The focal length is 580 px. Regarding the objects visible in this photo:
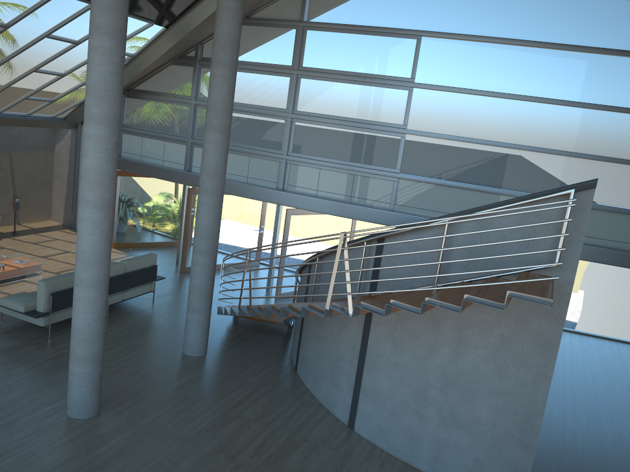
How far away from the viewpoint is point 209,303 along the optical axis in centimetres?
888

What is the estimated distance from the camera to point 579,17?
10231mm

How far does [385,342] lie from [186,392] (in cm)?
285

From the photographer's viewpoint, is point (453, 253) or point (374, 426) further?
point (374, 426)

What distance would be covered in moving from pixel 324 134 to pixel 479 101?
3130 millimetres

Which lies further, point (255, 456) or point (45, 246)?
point (45, 246)

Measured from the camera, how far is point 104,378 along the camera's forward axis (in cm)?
789

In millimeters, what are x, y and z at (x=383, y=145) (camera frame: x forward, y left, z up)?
(11505, -1365, 1813)

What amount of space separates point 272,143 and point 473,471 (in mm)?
8016

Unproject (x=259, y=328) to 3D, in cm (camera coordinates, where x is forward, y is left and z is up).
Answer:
(1049, 100, -168)

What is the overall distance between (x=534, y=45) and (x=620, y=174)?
283 centimetres

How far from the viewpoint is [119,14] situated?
237 inches

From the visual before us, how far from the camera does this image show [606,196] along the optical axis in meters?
10.6

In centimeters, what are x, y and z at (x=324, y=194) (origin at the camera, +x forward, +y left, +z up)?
(1207, -20, 88)

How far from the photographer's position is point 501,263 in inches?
236

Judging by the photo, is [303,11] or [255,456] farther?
[303,11]

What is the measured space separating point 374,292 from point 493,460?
251 centimetres

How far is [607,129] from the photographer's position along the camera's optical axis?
10389 mm

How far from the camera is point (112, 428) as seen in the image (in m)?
6.74

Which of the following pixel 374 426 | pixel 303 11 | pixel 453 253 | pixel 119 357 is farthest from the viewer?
pixel 303 11

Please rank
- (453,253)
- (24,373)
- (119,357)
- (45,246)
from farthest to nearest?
(45,246)
(119,357)
(24,373)
(453,253)

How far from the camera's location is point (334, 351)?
774 cm

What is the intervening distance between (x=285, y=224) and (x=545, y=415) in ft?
19.6
